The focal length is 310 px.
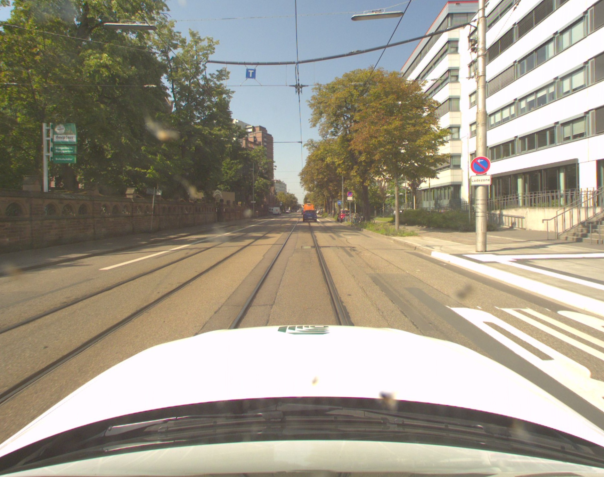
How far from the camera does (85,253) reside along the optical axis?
11.7m

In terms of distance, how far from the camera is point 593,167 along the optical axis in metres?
18.6

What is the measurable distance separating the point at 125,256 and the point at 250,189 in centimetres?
5760

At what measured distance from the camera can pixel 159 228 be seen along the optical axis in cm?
2239

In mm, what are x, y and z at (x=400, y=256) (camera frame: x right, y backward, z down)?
(3341, -10654, 580)

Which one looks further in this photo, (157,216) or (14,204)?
(157,216)

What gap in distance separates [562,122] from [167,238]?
26.6 metres

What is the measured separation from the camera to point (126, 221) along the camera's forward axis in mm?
18361

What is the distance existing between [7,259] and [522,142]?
3193 cm

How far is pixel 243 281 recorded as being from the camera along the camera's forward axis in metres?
7.08

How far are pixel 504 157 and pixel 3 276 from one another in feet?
107

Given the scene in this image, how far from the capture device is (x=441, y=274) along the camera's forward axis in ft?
25.4

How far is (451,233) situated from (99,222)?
19.1 meters

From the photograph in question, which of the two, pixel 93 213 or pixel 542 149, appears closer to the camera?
pixel 93 213

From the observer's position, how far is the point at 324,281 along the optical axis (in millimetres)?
6766

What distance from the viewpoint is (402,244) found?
1444 centimetres

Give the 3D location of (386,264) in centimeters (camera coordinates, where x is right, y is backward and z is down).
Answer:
(241, -897, 71)

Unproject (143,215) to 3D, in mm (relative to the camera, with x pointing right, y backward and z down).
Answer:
(-10390, -20217, -1520)

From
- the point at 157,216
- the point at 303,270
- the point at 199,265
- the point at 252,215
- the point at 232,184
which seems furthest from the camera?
the point at 252,215

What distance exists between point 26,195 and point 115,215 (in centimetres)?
553

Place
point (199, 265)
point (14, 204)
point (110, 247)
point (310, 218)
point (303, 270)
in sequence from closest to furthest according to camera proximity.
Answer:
point (303, 270), point (199, 265), point (14, 204), point (110, 247), point (310, 218)

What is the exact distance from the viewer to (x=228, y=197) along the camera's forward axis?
5161 centimetres

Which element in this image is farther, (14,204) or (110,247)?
(110,247)
